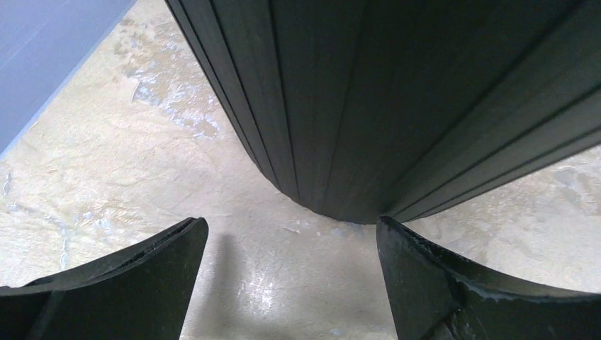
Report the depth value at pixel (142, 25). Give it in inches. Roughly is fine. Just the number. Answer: 10
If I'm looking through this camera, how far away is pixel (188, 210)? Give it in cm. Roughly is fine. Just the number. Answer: 18
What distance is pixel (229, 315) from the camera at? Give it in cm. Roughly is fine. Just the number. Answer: 16
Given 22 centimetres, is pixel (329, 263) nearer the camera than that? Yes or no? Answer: yes
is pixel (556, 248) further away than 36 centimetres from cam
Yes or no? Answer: no
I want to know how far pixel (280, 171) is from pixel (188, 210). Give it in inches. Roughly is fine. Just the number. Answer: 3
